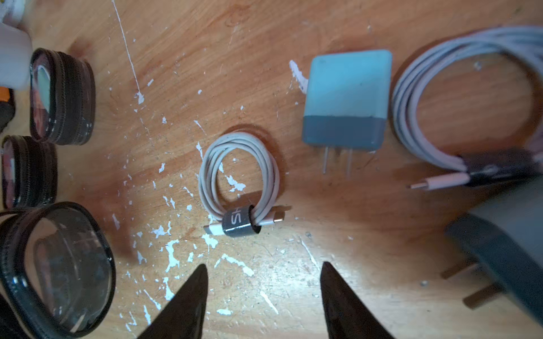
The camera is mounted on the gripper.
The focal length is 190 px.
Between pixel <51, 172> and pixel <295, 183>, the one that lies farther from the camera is pixel <51, 172>.
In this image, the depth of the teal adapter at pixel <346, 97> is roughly 10 cm.
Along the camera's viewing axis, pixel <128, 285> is 22 cm out.
